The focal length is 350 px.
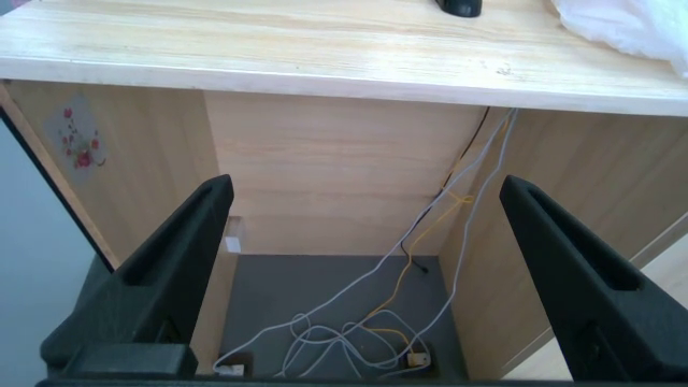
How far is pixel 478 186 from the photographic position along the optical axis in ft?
3.23

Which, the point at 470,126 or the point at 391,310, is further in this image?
the point at 391,310

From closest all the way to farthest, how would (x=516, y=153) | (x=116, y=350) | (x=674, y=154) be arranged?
(x=116, y=350)
(x=674, y=154)
(x=516, y=153)

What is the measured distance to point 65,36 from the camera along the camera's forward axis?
31.6 cm

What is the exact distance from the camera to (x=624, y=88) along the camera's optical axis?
340 millimetres

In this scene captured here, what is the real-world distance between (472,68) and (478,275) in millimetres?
792

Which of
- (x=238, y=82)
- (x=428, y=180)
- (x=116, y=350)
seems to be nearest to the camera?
(x=116, y=350)

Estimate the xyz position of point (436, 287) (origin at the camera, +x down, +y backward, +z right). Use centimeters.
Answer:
(29.9, -119.9, 34.2)

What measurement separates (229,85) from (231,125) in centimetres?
57.5

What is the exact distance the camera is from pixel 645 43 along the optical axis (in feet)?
1.18

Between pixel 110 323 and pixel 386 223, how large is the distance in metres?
1.09

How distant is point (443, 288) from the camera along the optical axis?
3.933 ft

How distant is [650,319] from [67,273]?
129.1 centimetres

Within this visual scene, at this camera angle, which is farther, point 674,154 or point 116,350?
point 674,154

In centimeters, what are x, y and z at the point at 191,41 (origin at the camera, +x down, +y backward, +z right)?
(-14.4, -31.6, -13.1)

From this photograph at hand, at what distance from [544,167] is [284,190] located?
0.66 meters

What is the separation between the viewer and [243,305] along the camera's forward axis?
1105 millimetres

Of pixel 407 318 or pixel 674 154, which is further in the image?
pixel 407 318

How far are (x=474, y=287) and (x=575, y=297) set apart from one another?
1015 mm

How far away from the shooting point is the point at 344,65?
0.31m

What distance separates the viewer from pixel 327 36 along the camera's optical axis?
342mm

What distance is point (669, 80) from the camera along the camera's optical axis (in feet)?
1.17

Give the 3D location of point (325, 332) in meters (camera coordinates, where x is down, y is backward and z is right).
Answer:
(0.407, -1.080, -0.037)
